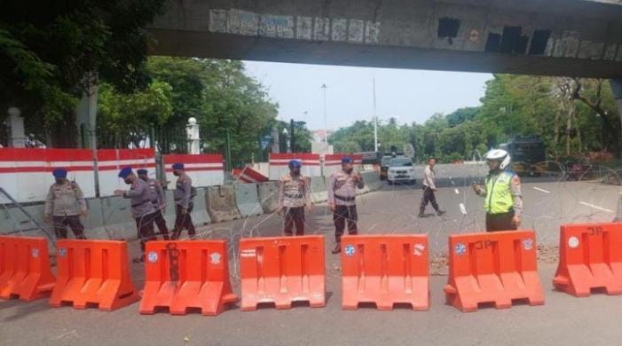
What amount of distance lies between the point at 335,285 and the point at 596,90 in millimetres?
34973

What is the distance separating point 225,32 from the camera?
1611cm

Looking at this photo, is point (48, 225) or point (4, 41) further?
point (48, 225)

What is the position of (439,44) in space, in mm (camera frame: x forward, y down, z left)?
(19172, -4359, -4374)

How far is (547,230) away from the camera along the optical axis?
1170 centimetres

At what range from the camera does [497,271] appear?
6457mm

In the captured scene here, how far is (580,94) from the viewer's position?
125 feet

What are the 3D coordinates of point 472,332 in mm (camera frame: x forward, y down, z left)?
(5426, 1532, -1554)

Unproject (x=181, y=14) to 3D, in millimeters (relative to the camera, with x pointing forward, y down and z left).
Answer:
(15547, -4366, 3571)

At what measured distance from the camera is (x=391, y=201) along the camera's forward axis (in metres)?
21.3

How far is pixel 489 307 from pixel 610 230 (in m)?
1.88

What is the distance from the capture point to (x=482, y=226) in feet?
39.1

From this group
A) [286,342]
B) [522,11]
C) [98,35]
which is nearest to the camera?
[286,342]

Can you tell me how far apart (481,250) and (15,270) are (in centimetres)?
609

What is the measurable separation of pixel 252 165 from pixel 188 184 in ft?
40.8

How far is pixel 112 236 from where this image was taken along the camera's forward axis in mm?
12062

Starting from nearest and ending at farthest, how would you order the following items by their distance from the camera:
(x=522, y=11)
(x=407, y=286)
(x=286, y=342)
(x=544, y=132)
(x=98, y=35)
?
(x=286, y=342), (x=407, y=286), (x=98, y=35), (x=522, y=11), (x=544, y=132)

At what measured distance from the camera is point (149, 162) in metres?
14.5

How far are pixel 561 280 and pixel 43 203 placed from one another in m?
9.17

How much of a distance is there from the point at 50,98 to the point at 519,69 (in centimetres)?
2044

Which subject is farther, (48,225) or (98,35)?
(48,225)

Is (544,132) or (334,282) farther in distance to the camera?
(544,132)

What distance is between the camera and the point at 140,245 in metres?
11.1
